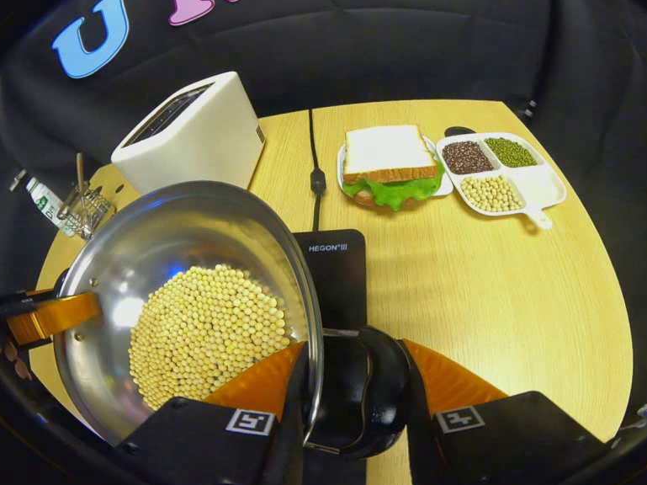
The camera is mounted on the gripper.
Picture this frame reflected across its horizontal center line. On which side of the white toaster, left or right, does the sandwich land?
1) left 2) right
2
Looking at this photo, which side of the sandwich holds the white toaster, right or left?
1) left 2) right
1
